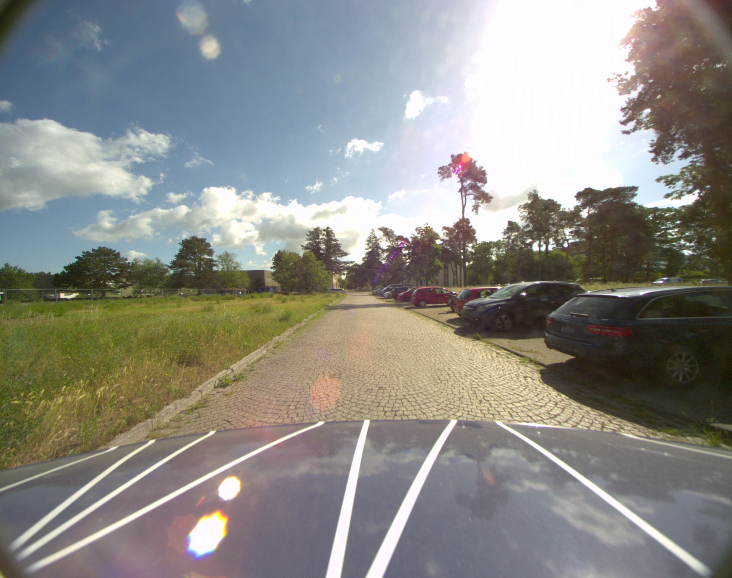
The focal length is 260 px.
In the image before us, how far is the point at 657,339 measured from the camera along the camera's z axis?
3.62 meters

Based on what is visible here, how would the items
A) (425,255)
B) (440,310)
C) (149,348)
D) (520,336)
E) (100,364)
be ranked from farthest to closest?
1. (425,255)
2. (440,310)
3. (520,336)
4. (149,348)
5. (100,364)

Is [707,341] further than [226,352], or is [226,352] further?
[226,352]

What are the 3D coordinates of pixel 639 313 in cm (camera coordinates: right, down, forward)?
(415, 32, 392)

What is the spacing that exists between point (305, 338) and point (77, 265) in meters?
108

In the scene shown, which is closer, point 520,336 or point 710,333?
point 710,333

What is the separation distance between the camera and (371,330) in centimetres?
960

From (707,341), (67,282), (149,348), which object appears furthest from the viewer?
(67,282)

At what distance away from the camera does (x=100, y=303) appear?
25.9m

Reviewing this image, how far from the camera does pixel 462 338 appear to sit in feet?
27.6

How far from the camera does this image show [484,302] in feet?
30.4

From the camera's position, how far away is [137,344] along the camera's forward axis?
20.7 feet

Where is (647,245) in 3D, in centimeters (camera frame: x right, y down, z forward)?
(4702, -772, 4313)

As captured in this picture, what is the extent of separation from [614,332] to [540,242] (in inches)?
2346

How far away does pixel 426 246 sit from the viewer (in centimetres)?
6942

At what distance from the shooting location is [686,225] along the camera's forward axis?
1724 centimetres

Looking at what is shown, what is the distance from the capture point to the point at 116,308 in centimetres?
2103

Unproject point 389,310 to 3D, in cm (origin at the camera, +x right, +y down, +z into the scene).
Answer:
(141, 122, 1661)

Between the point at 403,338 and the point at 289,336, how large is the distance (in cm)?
425

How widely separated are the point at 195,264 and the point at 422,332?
88591mm

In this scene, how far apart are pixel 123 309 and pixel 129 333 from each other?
19.6 meters

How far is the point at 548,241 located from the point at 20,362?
214ft

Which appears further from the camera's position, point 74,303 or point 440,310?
point 74,303
